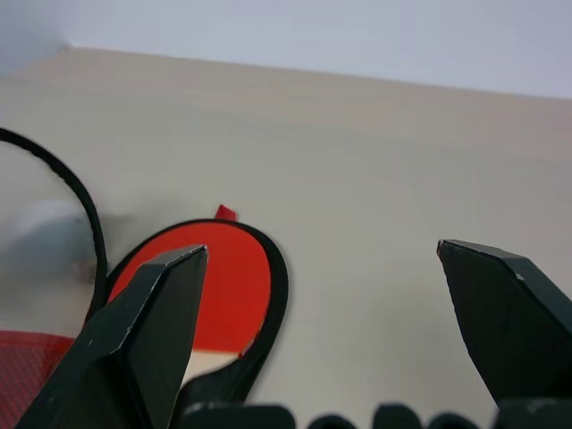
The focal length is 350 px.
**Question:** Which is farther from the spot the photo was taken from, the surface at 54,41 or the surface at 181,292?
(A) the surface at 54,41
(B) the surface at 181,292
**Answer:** A

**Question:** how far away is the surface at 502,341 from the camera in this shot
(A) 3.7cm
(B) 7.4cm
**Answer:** B

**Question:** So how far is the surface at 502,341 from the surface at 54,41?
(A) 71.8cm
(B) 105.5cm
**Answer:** B

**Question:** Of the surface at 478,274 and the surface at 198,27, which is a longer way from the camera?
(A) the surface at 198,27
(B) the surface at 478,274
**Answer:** A

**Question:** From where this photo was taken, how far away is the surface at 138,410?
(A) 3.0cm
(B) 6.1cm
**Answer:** B

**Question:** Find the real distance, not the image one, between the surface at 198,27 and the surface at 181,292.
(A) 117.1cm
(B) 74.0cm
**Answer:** B

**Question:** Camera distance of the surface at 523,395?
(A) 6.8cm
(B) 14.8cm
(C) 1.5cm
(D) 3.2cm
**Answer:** A

